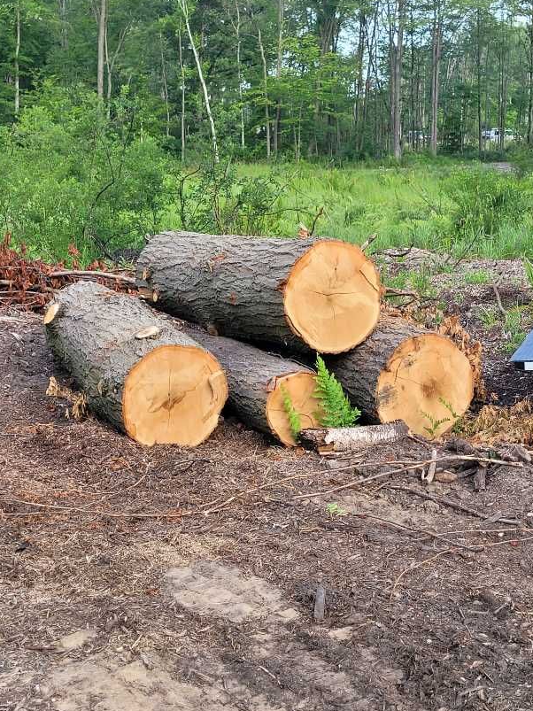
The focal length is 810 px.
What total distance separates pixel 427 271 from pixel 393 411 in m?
4.36

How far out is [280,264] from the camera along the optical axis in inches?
207

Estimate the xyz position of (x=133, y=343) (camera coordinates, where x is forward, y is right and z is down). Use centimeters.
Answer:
(520, -85, -8)

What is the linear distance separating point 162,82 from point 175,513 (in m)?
41.5

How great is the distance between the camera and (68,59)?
43557 mm

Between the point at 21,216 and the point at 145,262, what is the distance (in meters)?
4.65

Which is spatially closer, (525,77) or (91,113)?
(91,113)

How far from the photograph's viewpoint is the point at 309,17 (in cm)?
4777

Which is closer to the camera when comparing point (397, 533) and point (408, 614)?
point (408, 614)

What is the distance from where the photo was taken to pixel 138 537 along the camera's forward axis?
12.4 ft

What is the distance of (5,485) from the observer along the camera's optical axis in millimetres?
4384

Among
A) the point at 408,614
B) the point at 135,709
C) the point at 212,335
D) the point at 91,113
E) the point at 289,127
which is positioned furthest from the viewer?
the point at 289,127

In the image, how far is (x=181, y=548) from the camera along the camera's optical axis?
3.67 metres

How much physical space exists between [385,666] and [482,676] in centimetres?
32

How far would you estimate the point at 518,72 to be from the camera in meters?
60.8

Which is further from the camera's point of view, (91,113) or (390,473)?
(91,113)

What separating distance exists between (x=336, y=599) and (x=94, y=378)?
2.68m

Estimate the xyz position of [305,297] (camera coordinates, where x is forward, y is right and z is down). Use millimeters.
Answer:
(5224, 248, -377)

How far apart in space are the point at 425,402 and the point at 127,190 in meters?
5.79

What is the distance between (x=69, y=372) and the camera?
6.07m

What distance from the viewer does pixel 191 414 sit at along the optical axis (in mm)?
5140

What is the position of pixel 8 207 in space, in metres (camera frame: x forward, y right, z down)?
(10.81, -3.44, -1.97)

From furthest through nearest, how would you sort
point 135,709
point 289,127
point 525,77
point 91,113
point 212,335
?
point 525,77
point 289,127
point 91,113
point 212,335
point 135,709
